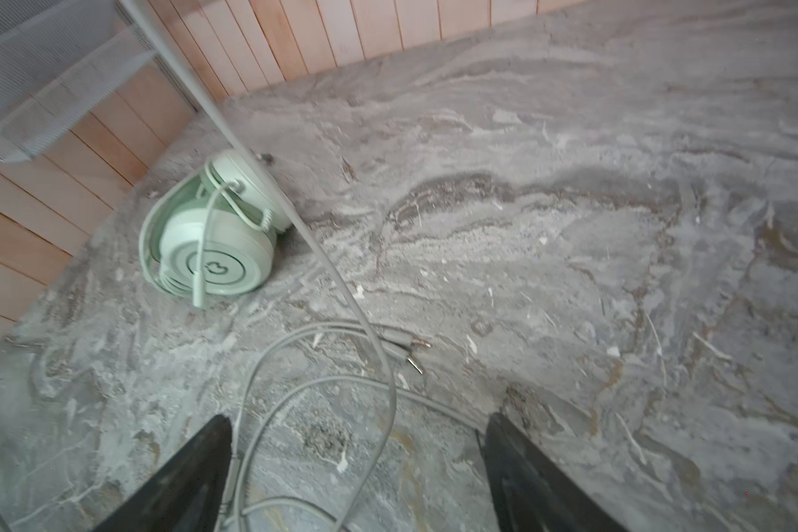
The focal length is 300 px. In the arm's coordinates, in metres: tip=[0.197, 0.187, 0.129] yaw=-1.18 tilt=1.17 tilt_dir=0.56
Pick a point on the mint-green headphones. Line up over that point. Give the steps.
Mint-green headphones: pixel (217, 264)
Spot straight below the gripper: (426, 468)
Error right in the picture ≈ -0.159 m
Error up in the picture ≈ 0.151 m
Picture right, in the arm's axes = (cos(yaw), sin(yaw)) = (cos(-1.18), sin(-1.18)) = (0.381, -0.925)
Picture up, in the arm's axes = (-sin(yaw), cos(yaw)) = (0.925, 0.381)
Move = error right × picture right + error up × picture up = -0.159 × (0.381, -0.925) + 0.151 × (0.925, 0.381) = (0.079, 0.205) m
New position = tip + move = (0.197, 0.187) + (0.079, 0.205) = (0.276, 0.392) m
Length of the move = √(0.079² + 0.205²) = 0.220 m
Lined up already (within 0.02 m)? 0.220 ≥ 0.02, so no
